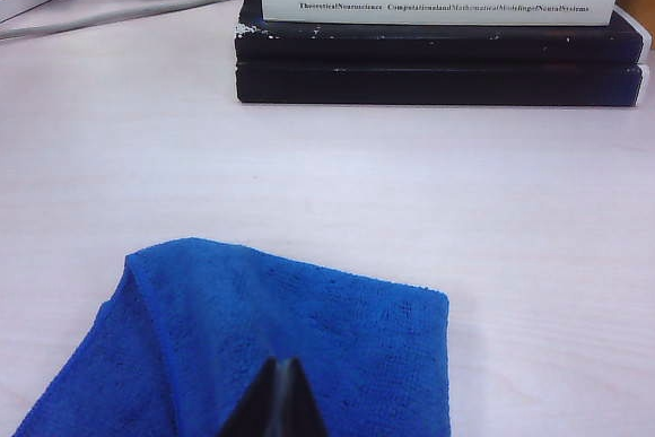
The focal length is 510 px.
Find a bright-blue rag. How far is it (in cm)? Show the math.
Pixel: (199, 312)
Edge pixels: (85, 338), (445, 338)
Size in the image = 445 - 85 = 360 px
Physical size: about 14.8 cm
Depth = focal length * physical size / size in the image = 510 * 14.8 / 360 = 21.0 cm
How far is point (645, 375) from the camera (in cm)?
21.7
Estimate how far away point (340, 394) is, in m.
0.184
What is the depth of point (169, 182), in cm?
31.1
